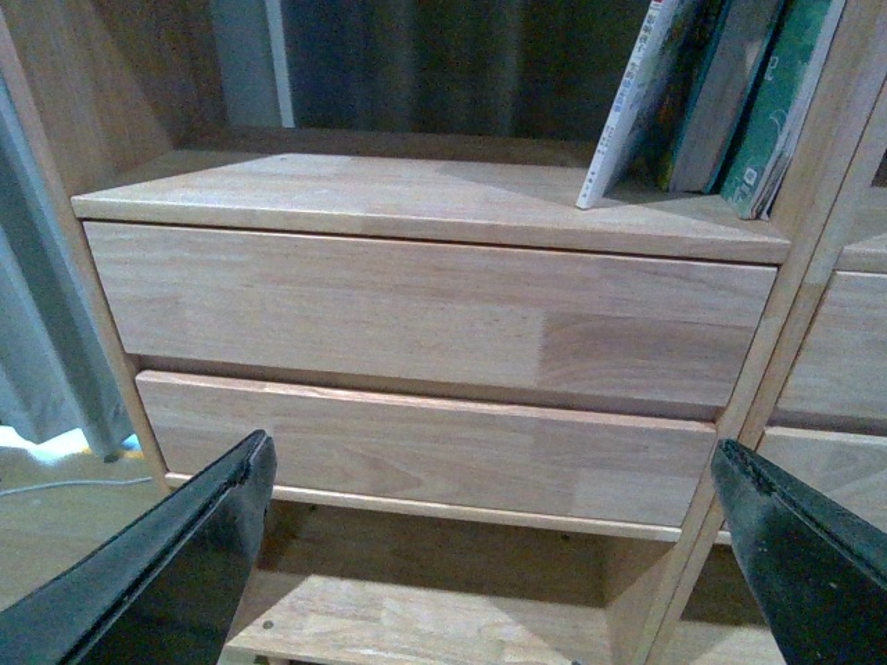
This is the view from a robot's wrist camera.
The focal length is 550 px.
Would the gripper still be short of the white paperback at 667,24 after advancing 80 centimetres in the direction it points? Nope.
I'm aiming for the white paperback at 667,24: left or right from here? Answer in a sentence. In the photo, the white paperback at 667,24 is found to the right of the gripper.
